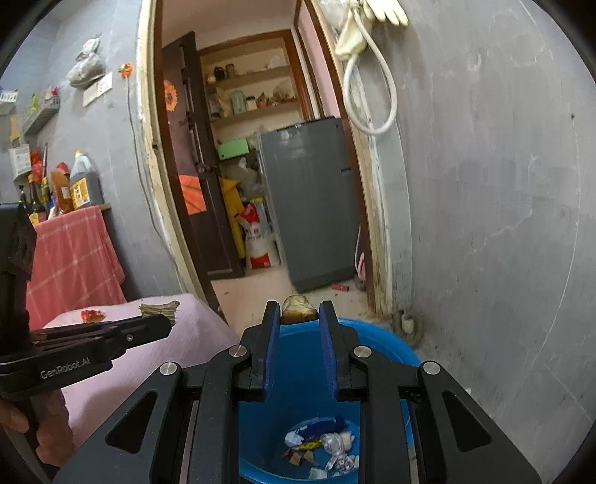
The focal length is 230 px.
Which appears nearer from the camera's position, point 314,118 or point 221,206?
point 221,206

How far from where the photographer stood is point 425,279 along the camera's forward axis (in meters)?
0.702

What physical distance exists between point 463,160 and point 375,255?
48.9 cm

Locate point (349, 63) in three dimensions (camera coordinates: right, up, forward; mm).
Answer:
(149, 514, 471)

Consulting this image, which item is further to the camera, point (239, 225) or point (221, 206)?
point (239, 225)

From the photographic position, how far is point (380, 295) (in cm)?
86.1

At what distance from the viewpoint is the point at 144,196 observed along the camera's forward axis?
25.52 inches

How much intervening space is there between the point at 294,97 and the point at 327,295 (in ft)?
5.453

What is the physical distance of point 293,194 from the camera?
1.053 meters

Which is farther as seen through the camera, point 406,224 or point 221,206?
point 221,206

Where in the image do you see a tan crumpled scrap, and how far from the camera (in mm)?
(295,306), 127 mm

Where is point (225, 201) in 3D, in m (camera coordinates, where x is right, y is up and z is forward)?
(-0.493, 0.333, 1.548)

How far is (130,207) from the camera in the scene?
0.649m

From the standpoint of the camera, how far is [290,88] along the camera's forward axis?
1687 millimetres

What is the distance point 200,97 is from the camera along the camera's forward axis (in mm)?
1265

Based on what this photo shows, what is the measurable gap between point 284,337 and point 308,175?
0.849 m

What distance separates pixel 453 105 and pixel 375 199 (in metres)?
0.415

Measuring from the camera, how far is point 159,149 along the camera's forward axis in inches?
25.19
